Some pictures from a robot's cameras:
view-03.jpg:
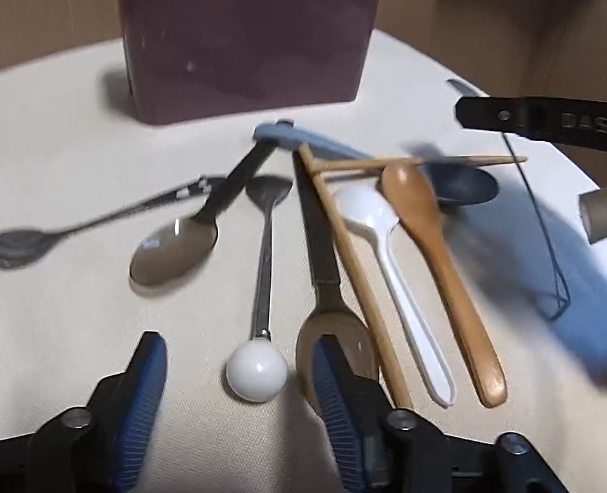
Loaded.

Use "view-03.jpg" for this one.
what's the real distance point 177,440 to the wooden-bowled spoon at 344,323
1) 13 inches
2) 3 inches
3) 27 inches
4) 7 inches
2
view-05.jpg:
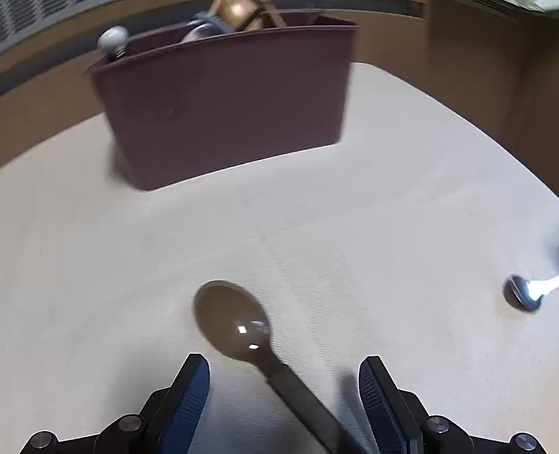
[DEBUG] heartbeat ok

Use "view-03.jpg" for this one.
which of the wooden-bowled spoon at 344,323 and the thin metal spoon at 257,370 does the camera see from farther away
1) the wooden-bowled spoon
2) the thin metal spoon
1
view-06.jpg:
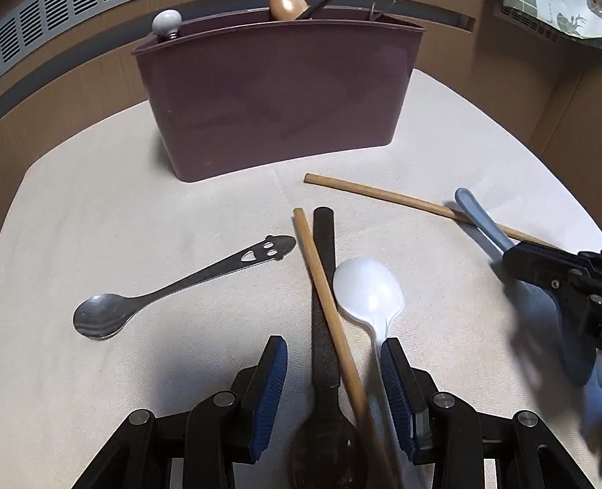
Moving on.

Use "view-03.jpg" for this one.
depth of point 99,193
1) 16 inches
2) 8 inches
2
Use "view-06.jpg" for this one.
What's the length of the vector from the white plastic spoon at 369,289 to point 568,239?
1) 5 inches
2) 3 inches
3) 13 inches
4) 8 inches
4
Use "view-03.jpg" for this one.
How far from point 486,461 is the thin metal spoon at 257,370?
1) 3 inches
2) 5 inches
1
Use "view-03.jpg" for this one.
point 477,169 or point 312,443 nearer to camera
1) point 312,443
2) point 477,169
1
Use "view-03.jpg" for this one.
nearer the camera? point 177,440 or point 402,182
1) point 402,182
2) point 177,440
2
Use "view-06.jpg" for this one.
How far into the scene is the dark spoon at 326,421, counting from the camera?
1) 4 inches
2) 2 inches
1
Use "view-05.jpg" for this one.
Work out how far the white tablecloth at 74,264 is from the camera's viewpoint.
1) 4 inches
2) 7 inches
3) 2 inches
2
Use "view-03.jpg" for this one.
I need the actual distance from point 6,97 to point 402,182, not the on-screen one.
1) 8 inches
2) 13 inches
2
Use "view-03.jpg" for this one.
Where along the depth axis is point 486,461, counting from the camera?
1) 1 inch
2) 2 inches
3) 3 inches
3
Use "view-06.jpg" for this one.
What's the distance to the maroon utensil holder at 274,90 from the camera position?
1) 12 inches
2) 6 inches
2
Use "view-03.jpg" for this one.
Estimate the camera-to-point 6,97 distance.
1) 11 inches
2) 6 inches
1
